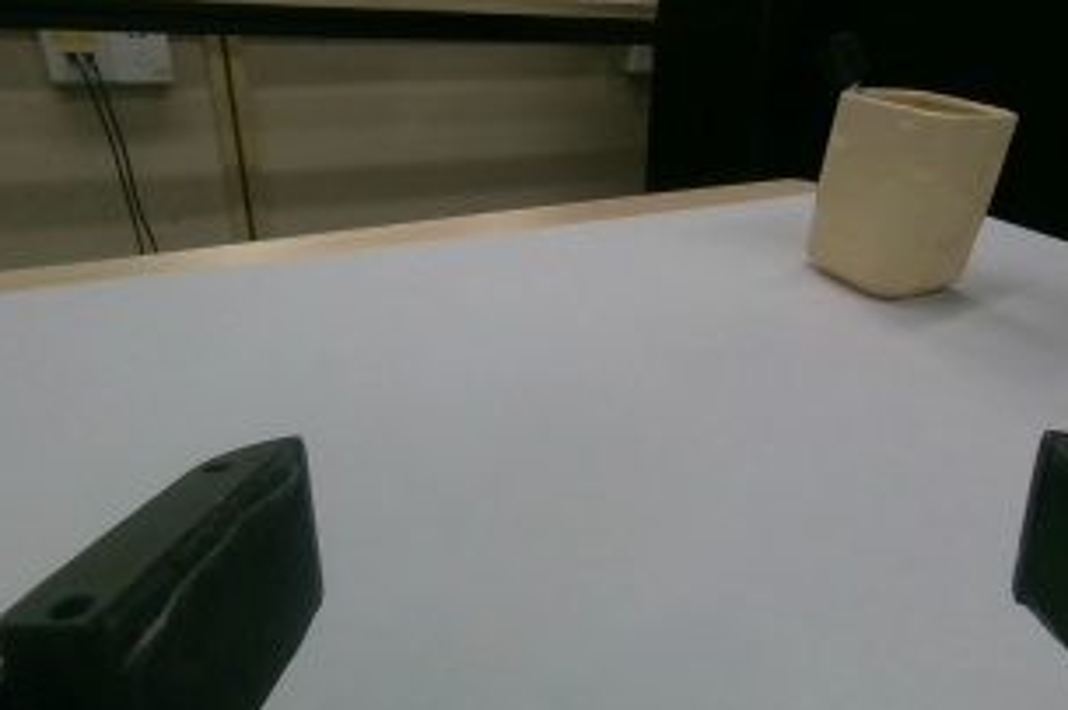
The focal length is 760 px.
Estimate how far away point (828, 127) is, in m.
1.237
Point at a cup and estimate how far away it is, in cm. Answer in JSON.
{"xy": [919, 145], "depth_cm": 41.2}
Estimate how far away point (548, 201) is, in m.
1.811
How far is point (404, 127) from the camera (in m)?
1.537
